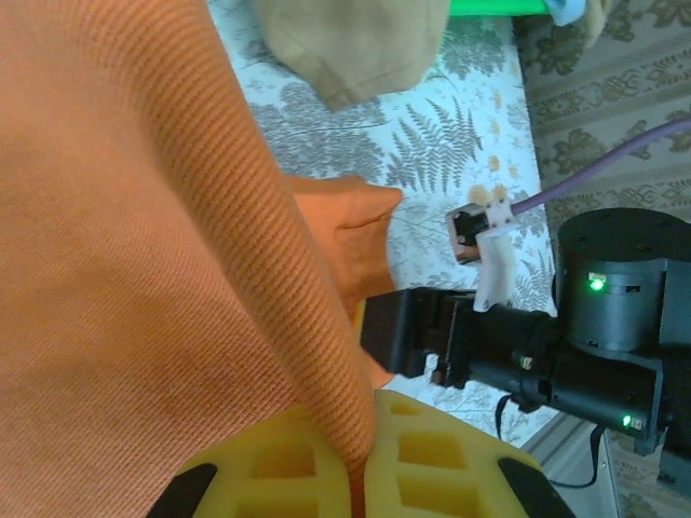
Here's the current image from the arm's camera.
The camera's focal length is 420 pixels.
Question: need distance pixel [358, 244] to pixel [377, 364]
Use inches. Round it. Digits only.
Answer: 4

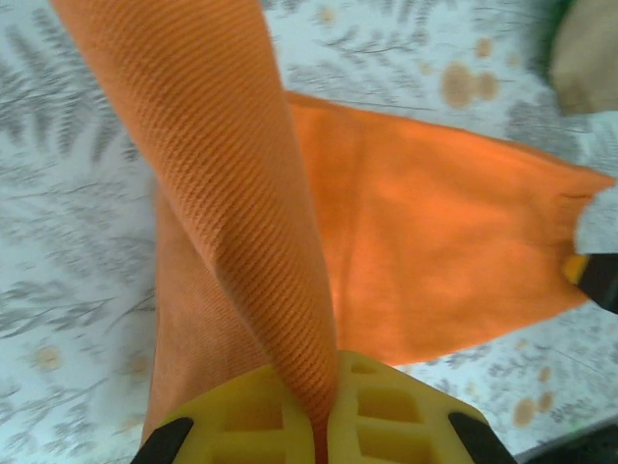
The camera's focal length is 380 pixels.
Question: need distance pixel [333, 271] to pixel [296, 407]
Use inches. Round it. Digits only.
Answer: 10

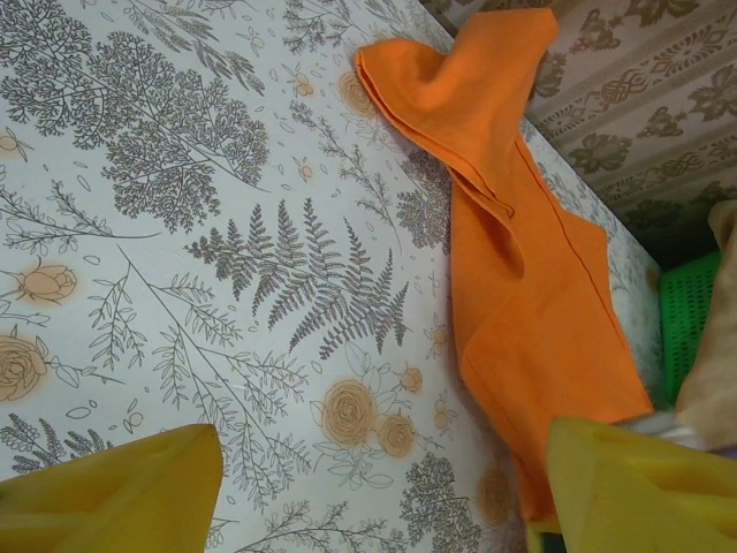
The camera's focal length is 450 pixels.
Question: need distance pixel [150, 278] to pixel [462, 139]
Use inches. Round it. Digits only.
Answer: 9

